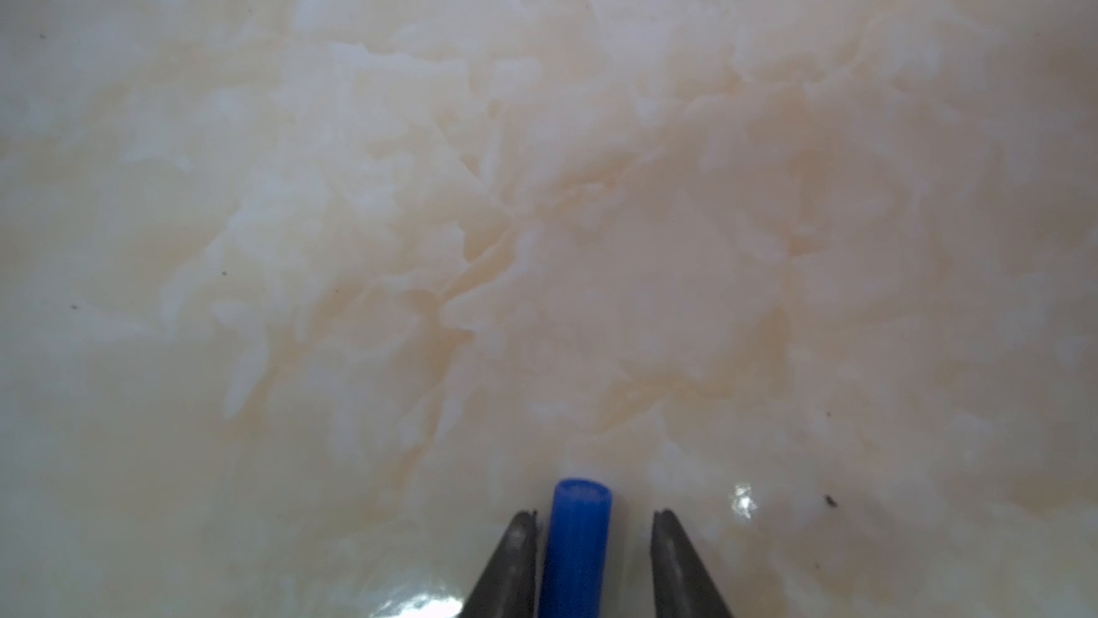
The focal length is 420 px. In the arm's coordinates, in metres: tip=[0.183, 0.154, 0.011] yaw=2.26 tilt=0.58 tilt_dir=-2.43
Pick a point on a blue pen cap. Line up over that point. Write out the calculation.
Blue pen cap: at (577, 536)
Where the gripper would land: (587, 537)
Offset right in the picture ≈ -0.002 m
Offset up in the picture ≈ 0.002 m
Picture right, in the arm's axes = (cos(yaw), sin(yaw)) = (cos(2.26), sin(2.26)) = (-0.636, 0.772)
Picture up, in the arm's axes = (-sin(yaw), cos(yaw)) = (-0.772, -0.636)
Move = offset right * picture right + offset up * picture up = -0.002 * (-0.636, 0.772) + 0.002 * (-0.772, -0.636) = (0.000, -0.003) m
Goal = tip + move = (0.183, 0.154) + (0.000, -0.003) = (0.183, 0.151) m
Distance to move = sqrt(0.000^2 + (-0.003)^2) = 0.003 m
Lined up before moving (within 0.02 m)? 0.003 < 0.02, so yes
